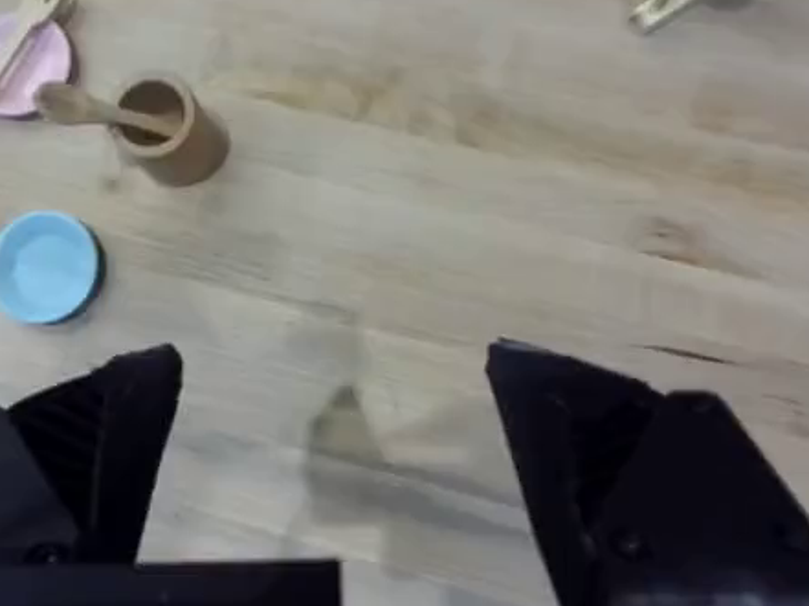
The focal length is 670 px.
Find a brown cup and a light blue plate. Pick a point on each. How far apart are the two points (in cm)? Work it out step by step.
Brown cup: at (180, 160), depth ~ 43.2 cm
Light blue plate: at (46, 254), depth ~ 46.9 cm
Difference across the image ~ 11.7 cm
Depth difference = 46.9 - 43.2 = 3.7 cm
Distance = sqrt(difference across the image**2 + depth difference**2) = sqrt(11.7**2 + 3.7**2) = 12.3 cm
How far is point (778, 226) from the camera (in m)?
0.433
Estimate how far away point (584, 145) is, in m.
0.452
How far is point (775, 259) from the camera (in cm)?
43.2
